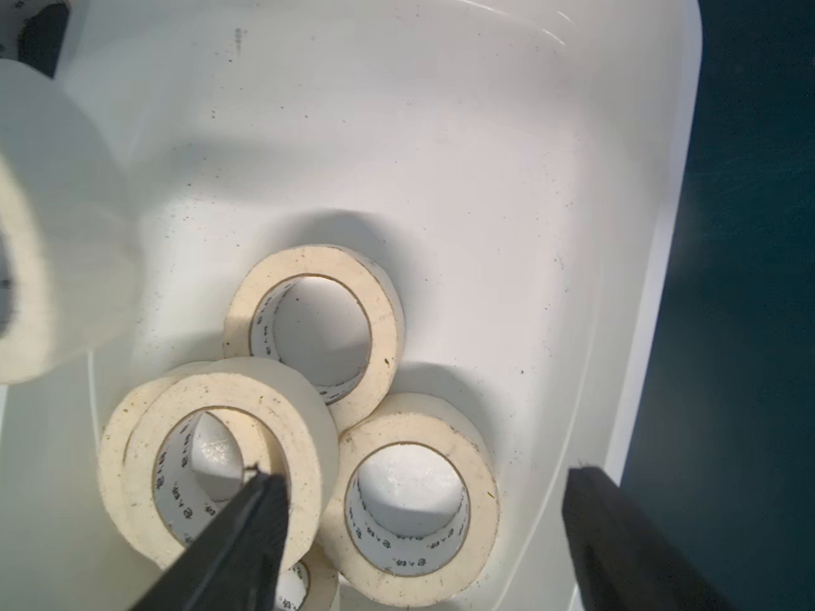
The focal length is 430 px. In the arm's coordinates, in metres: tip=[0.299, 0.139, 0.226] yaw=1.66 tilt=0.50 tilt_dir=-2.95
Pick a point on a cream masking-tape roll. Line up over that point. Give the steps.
Cream masking-tape roll: pixel (26, 293)
Spot straight below the gripper: (431, 353)
Gap right in the image ~ -0.137 m
Gap up in the image ~ 0.042 m
Image right, in the arm's axes = (cos(yaw), sin(yaw)) = (cos(1.66), sin(1.66)) = (-0.089, 0.996)
Image up, in the arm's axes = (-sin(yaw), cos(yaw)) = (-0.996, -0.089)
Move = gap right * image right + gap up * image up = -0.137 * (-0.089, 0.996) + 0.042 * (-0.996, -0.089) = (-0.030, -0.140) m
New position = tip + move = (0.299, 0.139) + (-0.030, -0.140) = (0.269, -0.001) m
Distance to move = sqrt((-0.030)**2 + (-0.140)**2) = 0.143 m
Lined up to begin with (within 0.02 m)? 0.143 >= 0.02, so no
